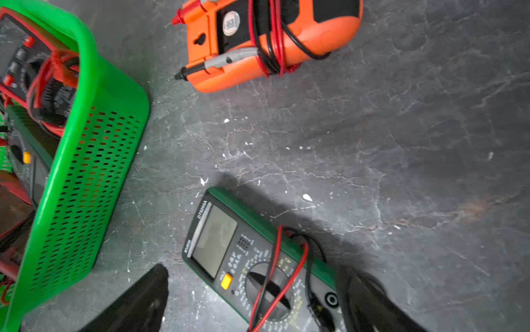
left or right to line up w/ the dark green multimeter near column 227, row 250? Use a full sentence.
Relative to the end effector, the dark green multimeter near column 227, row 250 falls on the left.
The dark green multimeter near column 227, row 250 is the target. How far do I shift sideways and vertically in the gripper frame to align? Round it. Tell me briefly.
The gripper should go 3 centimeters left and 6 centimeters down.
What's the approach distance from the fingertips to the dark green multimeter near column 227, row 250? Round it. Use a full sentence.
The remaining forward travel before the fingers are even with the dark green multimeter near column 227, row 250 is 7 centimeters.
